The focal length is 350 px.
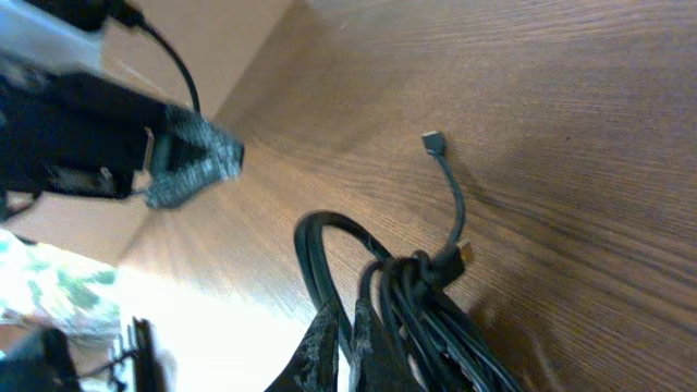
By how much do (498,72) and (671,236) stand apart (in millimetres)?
179

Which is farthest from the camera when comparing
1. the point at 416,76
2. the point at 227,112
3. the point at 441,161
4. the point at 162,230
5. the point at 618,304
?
the point at 227,112

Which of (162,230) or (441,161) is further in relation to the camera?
(162,230)

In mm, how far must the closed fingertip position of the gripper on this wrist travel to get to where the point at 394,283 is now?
91

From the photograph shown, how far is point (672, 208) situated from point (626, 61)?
107 mm

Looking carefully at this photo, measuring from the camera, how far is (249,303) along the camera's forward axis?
0.377 metres

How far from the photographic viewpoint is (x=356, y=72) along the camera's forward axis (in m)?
0.469

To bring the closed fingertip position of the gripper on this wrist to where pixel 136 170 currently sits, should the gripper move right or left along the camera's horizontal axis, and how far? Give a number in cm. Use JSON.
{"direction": "left", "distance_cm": 12.5}

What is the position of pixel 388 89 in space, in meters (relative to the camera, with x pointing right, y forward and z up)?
(0.048, 0.396, 0.117)

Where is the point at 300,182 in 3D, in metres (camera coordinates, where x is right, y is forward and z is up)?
(-0.055, 0.430, 0.015)

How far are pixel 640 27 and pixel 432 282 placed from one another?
0.216m

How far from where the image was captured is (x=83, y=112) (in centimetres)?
18.1

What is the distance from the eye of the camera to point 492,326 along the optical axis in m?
0.202

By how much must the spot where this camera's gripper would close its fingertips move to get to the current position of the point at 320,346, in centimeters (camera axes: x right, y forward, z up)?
(-0.5, -2.8, 0.6)

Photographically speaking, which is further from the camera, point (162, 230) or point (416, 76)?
point (162, 230)

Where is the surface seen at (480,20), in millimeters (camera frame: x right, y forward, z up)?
(132, 344, 171)

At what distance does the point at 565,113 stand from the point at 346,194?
197 millimetres

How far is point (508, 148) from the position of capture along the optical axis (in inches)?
9.95

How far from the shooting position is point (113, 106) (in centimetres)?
19.1

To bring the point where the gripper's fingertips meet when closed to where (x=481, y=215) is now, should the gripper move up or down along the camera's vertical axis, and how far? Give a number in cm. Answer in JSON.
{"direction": "up", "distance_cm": 2.1}

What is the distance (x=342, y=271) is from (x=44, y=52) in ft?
0.792

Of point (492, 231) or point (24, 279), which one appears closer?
point (492, 231)

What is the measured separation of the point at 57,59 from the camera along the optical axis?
18.3cm

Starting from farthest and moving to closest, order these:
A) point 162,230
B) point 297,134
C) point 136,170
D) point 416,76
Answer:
point 162,230, point 297,134, point 416,76, point 136,170

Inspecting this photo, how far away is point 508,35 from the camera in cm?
30.8

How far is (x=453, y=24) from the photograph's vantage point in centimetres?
37.3

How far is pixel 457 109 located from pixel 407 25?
18.8cm
